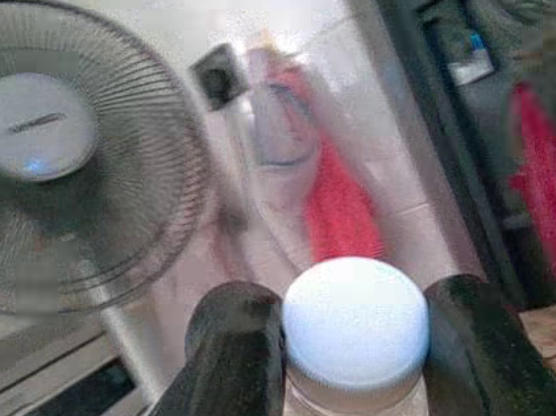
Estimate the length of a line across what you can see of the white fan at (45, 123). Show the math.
Physical size ≈ 33.0 cm
Edges: (6, 312), (70, 7)
Size in pixels = √((70 − 6)² + (312 − 7)²) = 312 px
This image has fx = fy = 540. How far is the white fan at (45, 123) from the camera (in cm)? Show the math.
Depth = focal length × physical size ÷ size in pixels = 540 × 33.0 ÷ 312 = 57.1 cm
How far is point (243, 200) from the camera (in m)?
0.958
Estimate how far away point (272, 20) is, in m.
0.926
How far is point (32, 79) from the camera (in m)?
0.564
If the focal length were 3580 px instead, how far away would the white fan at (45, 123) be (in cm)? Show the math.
Depth = focal length × physical size ÷ size in pixels = 3580 × 33.0 ÷ 312 = 378.7 cm
